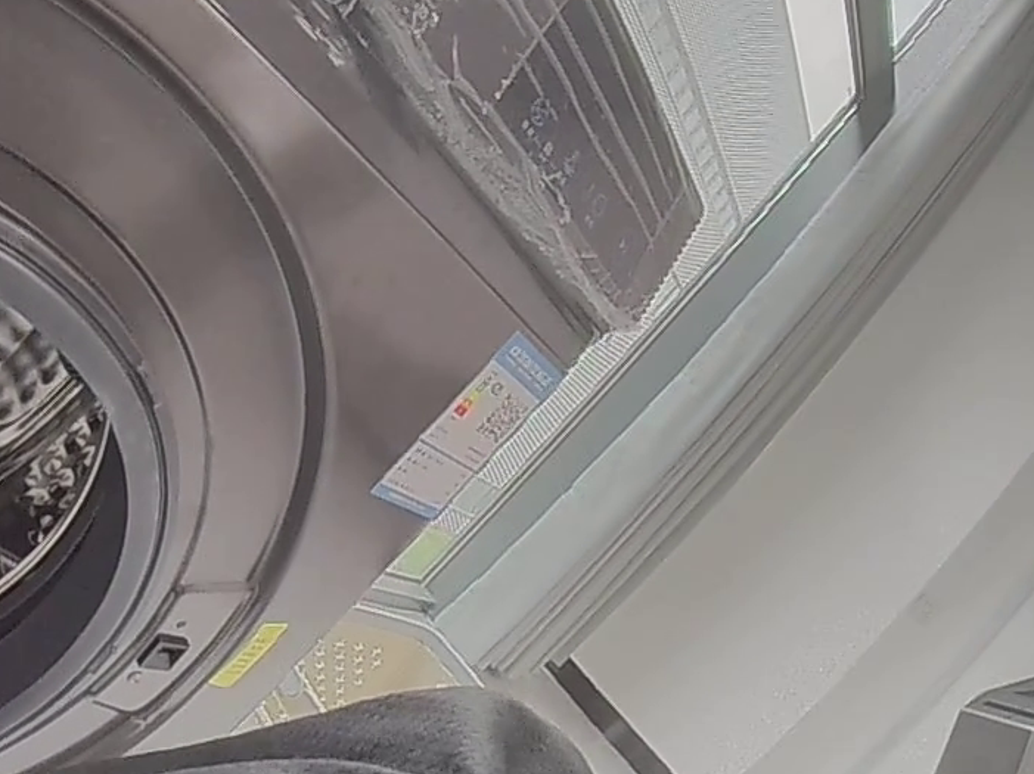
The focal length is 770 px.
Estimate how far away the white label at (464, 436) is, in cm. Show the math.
Real size ≈ 11.2 cm
Endpoints: (399, 507), (543, 352)
Apparent size = √((543 − 399)² + (507 − 352)²) = 212 px
Depth = focal length × real size ÷ apparent size = 770 × 11.2 ÷ 212 = 40.7 cm
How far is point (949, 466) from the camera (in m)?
2.16
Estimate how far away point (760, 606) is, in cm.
228.8
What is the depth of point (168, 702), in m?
0.39
